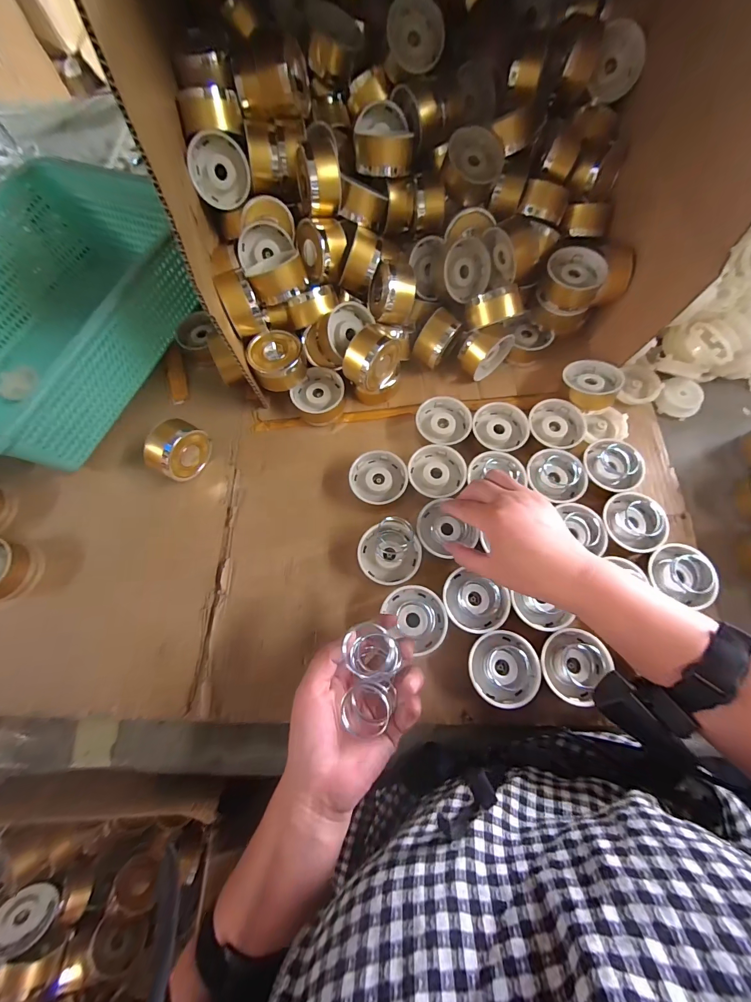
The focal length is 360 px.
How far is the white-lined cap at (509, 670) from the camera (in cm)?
35.6
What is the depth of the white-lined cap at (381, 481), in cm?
42.8
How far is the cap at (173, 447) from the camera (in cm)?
42.7
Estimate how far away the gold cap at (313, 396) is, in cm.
46.5
